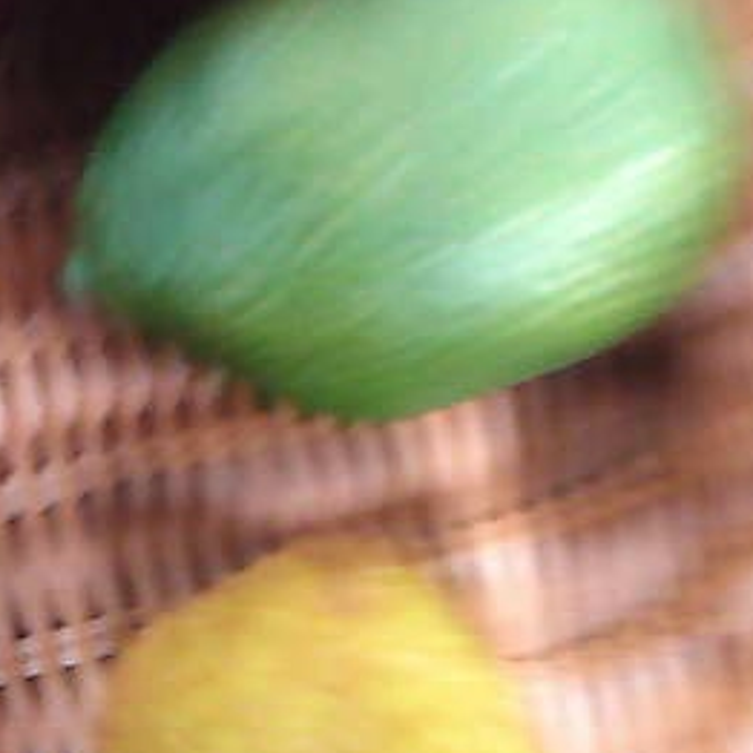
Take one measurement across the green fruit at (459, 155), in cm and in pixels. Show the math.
Actual size: about 8.6 cm
Endpoints: (75, 284), (724, 67)
Size in the image = sqrt((724 - 75)^2 + (284 - 67)^2) = 684 px
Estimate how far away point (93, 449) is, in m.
0.19
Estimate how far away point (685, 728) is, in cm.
20.0
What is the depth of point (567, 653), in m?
0.20
